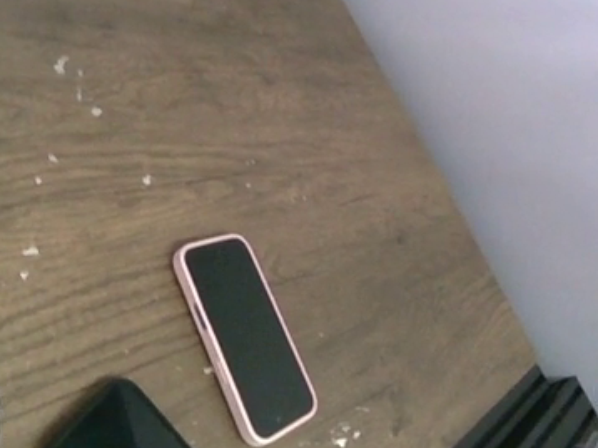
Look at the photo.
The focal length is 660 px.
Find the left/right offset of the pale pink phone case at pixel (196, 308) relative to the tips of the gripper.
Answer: left by 71 mm
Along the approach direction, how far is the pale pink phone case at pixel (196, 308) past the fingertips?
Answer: 307 mm
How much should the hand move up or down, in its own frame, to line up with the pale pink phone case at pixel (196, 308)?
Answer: down by 231 mm
